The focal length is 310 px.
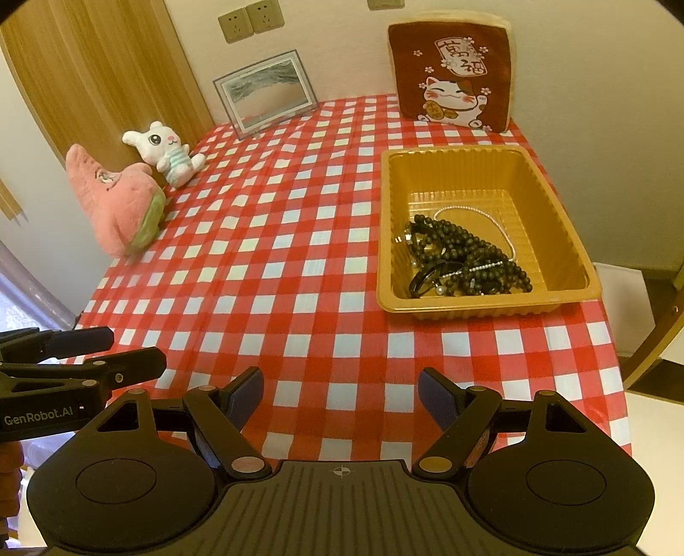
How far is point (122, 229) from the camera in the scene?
439mm

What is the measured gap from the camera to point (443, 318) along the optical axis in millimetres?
312

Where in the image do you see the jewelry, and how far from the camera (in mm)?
[464, 257], 312 mm

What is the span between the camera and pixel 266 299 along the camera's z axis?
1.239 feet

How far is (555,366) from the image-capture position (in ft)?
0.82

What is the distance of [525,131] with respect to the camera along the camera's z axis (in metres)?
0.71

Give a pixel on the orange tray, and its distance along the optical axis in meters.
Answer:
(560, 300), 0.230 meters

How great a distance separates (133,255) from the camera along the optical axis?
50.9 centimetres

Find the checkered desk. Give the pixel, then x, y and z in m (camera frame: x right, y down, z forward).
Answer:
(274,265), at (-0.088, -0.038, 0.411)

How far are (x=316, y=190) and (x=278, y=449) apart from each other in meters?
0.39

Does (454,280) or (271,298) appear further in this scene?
(271,298)

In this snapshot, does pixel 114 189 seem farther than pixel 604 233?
No

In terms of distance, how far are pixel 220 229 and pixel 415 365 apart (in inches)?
14.63

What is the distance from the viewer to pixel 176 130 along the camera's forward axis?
2.200 ft

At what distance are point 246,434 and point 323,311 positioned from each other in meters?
0.16

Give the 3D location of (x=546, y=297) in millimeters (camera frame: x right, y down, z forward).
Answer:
(177, 2, 236)

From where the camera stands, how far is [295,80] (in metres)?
0.64

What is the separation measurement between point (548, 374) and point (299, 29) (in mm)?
856

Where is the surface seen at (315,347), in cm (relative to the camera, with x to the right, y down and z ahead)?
(-2.7, 5.4, 32.5)

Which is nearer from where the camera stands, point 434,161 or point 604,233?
point 434,161
